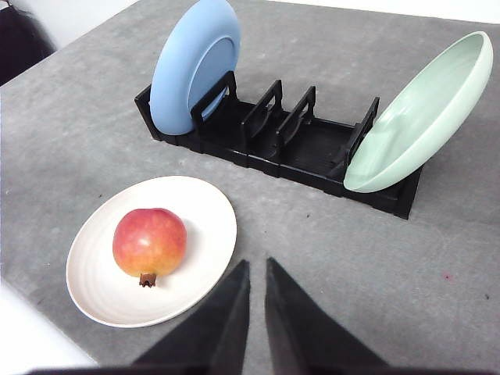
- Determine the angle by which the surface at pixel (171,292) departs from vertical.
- Roughly 87°.
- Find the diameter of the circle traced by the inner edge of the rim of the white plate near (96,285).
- Roughly 19 cm.
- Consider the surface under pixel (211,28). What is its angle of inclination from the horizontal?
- Roughly 87°.
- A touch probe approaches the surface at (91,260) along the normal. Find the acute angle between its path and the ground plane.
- Roughly 60°.
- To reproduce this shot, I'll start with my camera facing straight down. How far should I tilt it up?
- Roughly 42°.
